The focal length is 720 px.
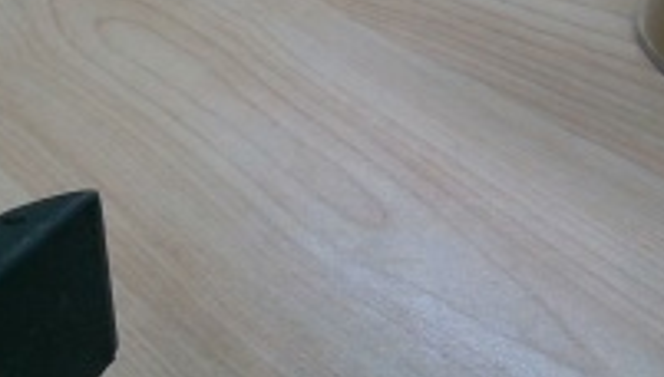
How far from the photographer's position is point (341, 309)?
0.176 metres

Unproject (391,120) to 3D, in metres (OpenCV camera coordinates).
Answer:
(0.018, -0.021, 0.217)

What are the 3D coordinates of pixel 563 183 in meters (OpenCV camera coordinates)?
(0.065, -0.001, 0.196)

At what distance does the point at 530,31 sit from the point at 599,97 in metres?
0.039

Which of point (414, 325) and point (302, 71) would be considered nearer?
point (414, 325)

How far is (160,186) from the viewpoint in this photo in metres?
0.205

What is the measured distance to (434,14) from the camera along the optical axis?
0.823ft

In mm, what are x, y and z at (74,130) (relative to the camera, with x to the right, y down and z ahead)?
(-77, -18, 221)

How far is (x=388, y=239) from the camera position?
18.8 centimetres

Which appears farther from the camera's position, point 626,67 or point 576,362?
point 626,67

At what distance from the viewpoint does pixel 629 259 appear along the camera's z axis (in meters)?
0.179

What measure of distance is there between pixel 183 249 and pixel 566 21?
0.498ft

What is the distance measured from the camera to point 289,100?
22.6 centimetres

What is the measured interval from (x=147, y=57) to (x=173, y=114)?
0.031m

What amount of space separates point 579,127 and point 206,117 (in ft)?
0.371

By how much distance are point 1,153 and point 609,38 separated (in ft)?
0.641

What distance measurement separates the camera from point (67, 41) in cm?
25.2

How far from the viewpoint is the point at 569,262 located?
0.179 metres

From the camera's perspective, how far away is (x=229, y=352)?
0.559 feet

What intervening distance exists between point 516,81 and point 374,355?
0.346 feet

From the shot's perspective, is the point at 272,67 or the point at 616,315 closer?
the point at 616,315
